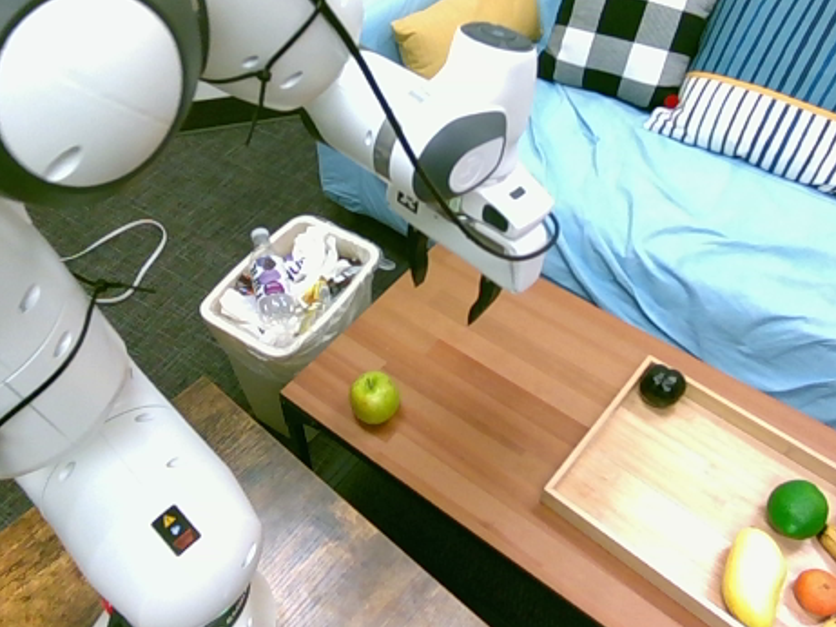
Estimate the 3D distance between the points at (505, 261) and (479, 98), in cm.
19.3
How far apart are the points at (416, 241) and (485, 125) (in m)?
0.259
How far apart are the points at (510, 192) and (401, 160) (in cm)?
16.2
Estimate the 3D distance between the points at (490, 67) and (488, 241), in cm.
20.0
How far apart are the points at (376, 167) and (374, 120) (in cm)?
4.3
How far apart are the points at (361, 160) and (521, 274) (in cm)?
21.7
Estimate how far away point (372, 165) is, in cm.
66.2
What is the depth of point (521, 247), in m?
0.742
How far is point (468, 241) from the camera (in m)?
0.793
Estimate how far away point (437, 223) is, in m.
0.819
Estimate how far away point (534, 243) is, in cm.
75.4
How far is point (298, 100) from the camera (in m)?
0.464
